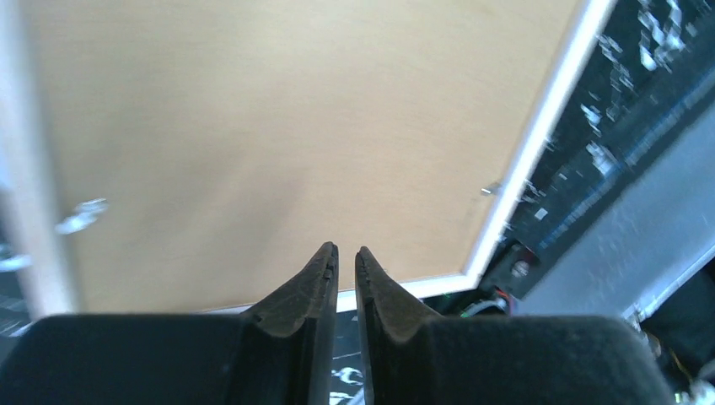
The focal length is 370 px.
The distance between the camera and the surface at column 46, row 184 comes out to 7.2 in.
The distance between the camera and the surface at column 101, row 244 comes out to 8.3 in.
In camera coordinates, the surface at column 507, row 164 has a depth of 12.2 in.
In camera coordinates, the surface at column 72, row 150 has a depth of 7.1 in.
From the lens, the surface at column 40, row 132 is about 6.7 in away.
The surface at column 106, row 278 has a depth from the camera of 8.8 in.
